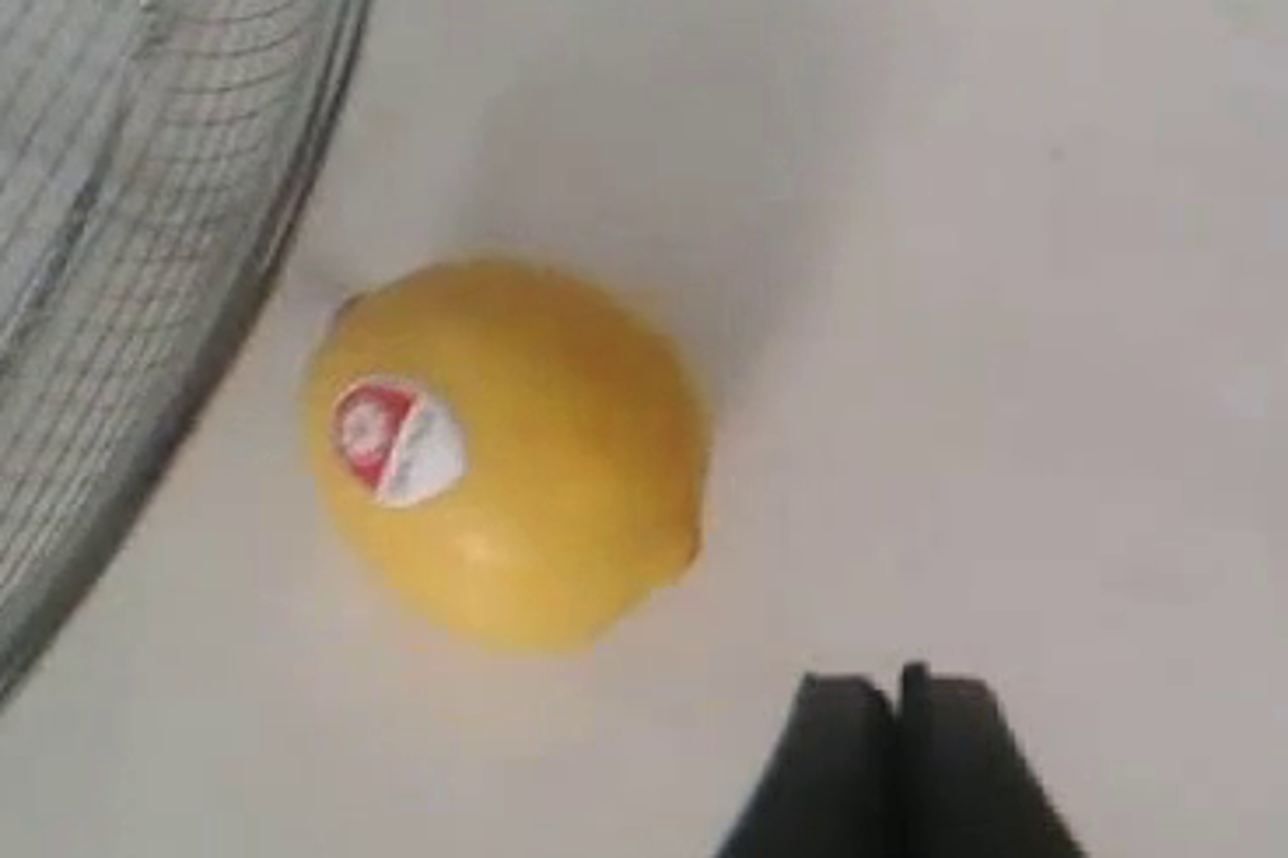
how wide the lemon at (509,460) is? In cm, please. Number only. 5.9
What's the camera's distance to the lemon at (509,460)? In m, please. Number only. 0.244
